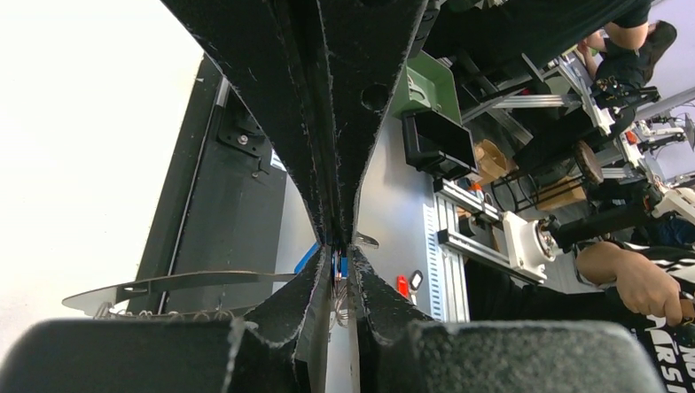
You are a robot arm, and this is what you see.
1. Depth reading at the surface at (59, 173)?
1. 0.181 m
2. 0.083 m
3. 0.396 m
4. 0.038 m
3.
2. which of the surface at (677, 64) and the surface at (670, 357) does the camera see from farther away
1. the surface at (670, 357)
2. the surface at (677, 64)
2.
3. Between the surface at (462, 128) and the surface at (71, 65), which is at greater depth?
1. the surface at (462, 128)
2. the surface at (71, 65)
1.
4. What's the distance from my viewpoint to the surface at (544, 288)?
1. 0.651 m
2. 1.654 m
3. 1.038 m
3.
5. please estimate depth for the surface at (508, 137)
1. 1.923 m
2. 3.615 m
2.
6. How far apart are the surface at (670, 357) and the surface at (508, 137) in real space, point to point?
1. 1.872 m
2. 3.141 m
2.
